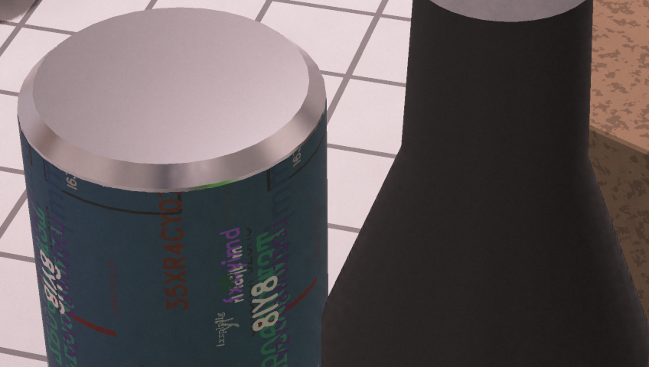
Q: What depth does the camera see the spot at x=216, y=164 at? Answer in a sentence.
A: Measured from the camera, the spot at x=216, y=164 is 18.0 inches away.
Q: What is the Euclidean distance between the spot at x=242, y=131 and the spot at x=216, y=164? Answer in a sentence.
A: The distance separating the spot at x=242, y=131 and the spot at x=216, y=164 is roughly 0.5 inches.
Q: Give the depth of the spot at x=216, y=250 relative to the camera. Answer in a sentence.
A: The camera sees the spot at x=216, y=250 at a depth of 18.4 inches.
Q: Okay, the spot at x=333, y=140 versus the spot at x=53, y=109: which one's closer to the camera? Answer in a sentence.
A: Of the spot at x=333, y=140 and the spot at x=53, y=109, the shallower in depth is the spot at x=53, y=109.
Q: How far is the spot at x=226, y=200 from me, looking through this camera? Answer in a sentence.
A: Judging by eye, the spot at x=226, y=200 is 18.1 inches from the camera.
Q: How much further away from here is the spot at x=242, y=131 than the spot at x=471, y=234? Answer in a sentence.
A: The depth offset of the spot at x=242, y=131 relative to the spot at x=471, y=234 is 5.2 inches.
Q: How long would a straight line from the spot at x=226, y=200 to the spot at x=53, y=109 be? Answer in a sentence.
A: The vector from the spot at x=226, y=200 to the spot at x=53, y=109 has a length of 1.9 inches.
